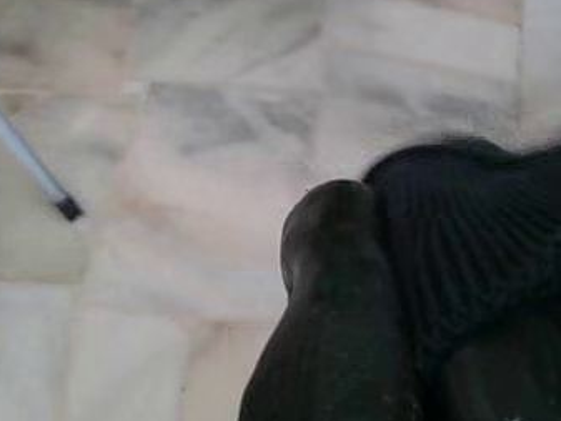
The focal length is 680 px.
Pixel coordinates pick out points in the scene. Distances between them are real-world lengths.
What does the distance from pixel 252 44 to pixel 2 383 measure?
0.574 metres

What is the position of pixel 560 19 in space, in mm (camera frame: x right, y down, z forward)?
(428, -293, 992)

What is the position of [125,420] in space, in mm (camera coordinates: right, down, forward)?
(-174, 239, 794)

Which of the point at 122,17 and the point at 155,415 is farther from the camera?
the point at 122,17

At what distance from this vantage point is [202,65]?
3.358ft

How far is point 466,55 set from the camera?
0.977 m

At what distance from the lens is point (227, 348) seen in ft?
2.683

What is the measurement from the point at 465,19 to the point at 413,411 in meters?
1.039

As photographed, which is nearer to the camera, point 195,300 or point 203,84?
point 195,300

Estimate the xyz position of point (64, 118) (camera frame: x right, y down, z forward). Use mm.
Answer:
(-310, -132, 1003)

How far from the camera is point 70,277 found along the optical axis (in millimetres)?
885

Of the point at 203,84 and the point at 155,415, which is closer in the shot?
the point at 155,415

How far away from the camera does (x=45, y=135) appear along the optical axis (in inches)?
39.11

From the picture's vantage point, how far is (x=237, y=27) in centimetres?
105.3

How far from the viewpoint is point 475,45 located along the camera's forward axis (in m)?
0.983

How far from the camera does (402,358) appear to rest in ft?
0.196

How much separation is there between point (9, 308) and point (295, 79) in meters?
0.491

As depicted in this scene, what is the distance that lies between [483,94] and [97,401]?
2.121 ft

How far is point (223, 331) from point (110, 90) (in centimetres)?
41.8

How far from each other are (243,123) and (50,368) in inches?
15.83

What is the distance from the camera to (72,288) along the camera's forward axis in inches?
34.54
